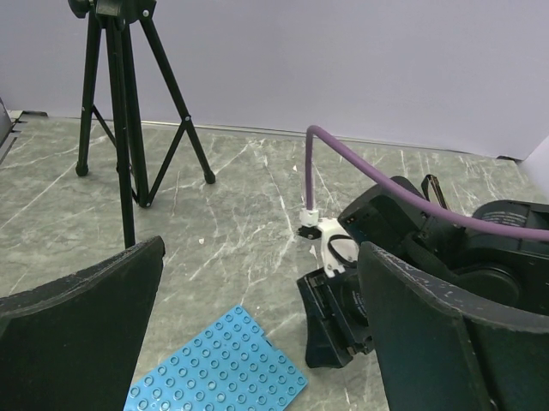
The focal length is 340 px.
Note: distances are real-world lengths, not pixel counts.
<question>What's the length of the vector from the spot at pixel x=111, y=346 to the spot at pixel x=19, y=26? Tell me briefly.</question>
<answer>Best guess: 25.8 in.</answer>
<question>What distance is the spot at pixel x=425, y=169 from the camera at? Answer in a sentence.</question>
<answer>It's about 29.6 in away.</answer>
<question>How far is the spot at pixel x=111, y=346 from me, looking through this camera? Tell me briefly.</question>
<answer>Roughly 4.1 in.</answer>
